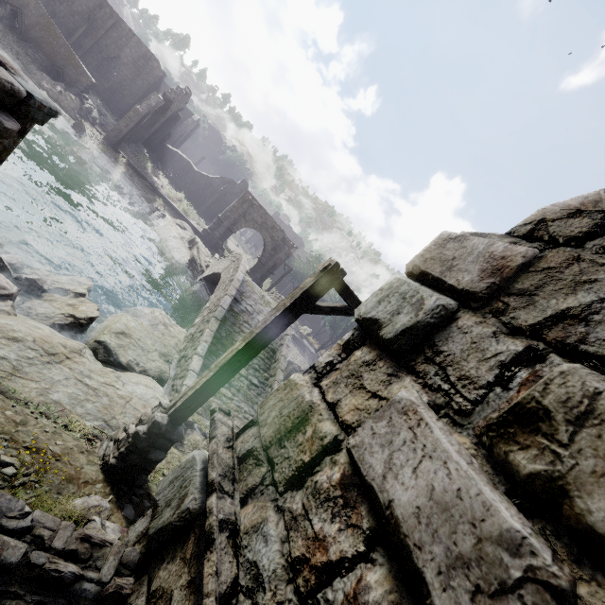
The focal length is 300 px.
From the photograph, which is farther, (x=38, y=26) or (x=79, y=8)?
(x=79, y=8)

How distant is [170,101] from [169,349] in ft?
87.8

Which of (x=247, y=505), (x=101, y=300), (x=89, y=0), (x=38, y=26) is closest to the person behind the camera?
(x=247, y=505)

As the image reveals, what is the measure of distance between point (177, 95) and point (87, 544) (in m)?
34.3

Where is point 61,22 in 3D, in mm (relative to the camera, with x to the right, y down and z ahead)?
(-23412, -27276, 29438)

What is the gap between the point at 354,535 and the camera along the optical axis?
5.08 feet

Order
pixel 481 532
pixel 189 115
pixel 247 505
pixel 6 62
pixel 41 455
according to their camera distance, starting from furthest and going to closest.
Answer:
pixel 189 115 → pixel 41 455 → pixel 6 62 → pixel 247 505 → pixel 481 532

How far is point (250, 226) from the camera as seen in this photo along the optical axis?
97.7ft

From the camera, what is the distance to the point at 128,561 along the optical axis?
245 cm

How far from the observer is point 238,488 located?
2.32 m

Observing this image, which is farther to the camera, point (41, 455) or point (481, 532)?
point (41, 455)

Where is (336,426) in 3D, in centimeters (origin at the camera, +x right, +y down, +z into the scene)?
(23, 87, 211)

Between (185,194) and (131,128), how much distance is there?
9684 millimetres

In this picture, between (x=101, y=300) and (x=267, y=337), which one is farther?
(x=101, y=300)

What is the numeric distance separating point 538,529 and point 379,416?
84cm

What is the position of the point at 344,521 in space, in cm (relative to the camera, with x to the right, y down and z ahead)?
(23, 118, 163)

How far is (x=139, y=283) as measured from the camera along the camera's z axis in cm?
1630

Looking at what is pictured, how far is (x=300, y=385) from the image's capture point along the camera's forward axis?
262cm

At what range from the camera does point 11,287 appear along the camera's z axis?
270 inches

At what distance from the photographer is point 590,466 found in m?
1.12

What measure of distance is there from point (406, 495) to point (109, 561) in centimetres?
243

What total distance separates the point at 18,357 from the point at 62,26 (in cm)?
4127

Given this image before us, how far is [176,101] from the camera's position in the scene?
28828 mm
